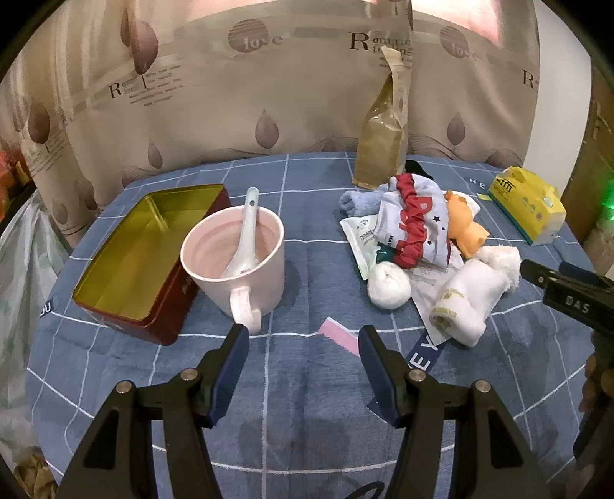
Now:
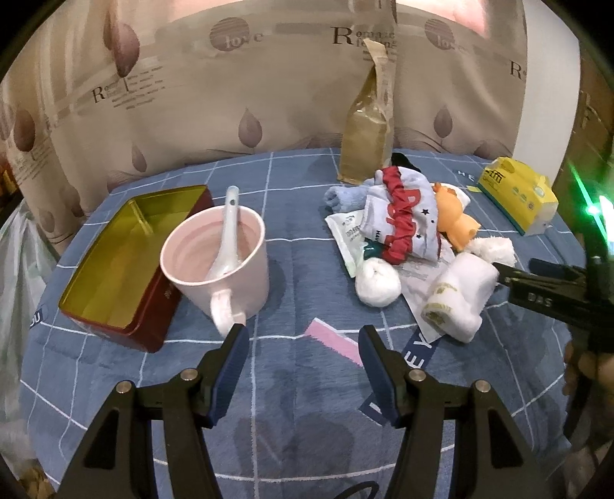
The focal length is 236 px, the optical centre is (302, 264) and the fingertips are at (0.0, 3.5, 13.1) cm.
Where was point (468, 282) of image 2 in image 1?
[475, 289]
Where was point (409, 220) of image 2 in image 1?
[421, 227]
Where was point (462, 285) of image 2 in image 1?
[468, 292]
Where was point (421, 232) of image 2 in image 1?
[432, 239]
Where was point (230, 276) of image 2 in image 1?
[250, 274]
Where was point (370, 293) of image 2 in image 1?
[382, 295]
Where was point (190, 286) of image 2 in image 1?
[209, 282]
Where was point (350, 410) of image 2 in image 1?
[358, 407]
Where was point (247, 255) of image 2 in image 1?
[266, 255]
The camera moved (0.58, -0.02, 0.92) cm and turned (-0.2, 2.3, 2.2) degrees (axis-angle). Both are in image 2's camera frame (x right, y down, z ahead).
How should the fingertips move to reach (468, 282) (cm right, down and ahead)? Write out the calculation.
Match in image 1: (475, 289)
Lens distortion: too large to triangulate
Depth ~ 17.7 cm
Right of the camera ~ 15.3 cm
Down from the camera ~ 1.7 cm
From the fingertips = (right, down, depth) - fingertips = (15.3, 1.7, 17.7) - (0.0, 3.5, 13.1) = (15.3, -1.8, 4.6) cm
Between the fingers? no
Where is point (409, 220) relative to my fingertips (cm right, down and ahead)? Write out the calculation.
Match in image 1: (421, 227)
Lens distortion: too large to triangulate
Depth ~ 21.7 cm
Right of the camera ~ 10.8 cm
Down from the camera ~ -4.4 cm
From the fingertips = (right, down, depth) - fingertips = (10.8, -4.4, 21.7) - (0.0, 3.5, 13.1) = (10.8, -7.9, 8.6) cm
Between the fingers? no
